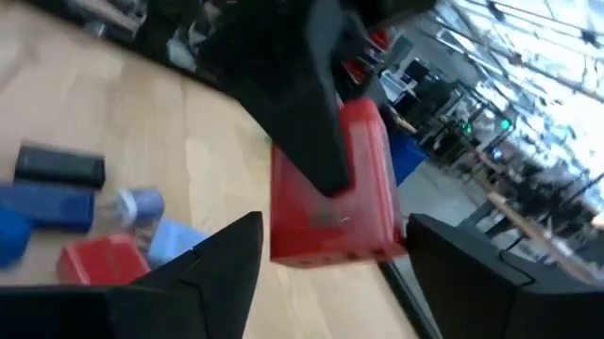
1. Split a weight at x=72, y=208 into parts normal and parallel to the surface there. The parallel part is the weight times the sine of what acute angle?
4 degrees
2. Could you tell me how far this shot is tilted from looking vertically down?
65 degrees
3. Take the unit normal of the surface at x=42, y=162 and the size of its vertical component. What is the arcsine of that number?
88 degrees
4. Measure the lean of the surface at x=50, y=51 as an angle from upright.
90 degrees
